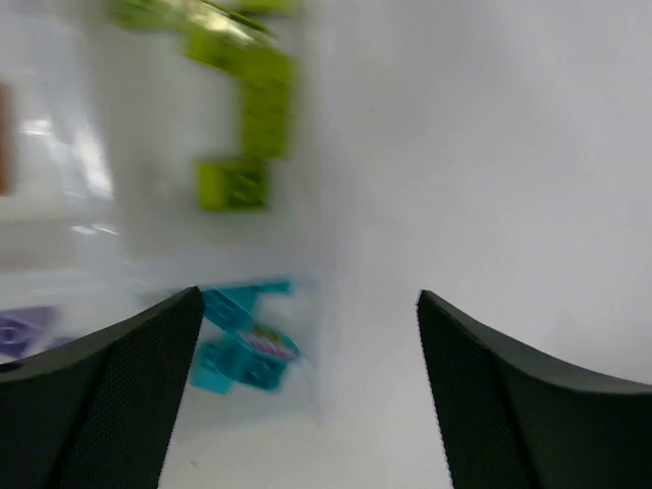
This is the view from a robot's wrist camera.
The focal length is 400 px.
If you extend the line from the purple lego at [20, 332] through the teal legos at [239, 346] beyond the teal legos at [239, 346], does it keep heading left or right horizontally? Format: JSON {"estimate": "right"}
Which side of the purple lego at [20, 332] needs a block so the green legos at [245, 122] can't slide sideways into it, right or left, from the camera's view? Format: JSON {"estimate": "right"}
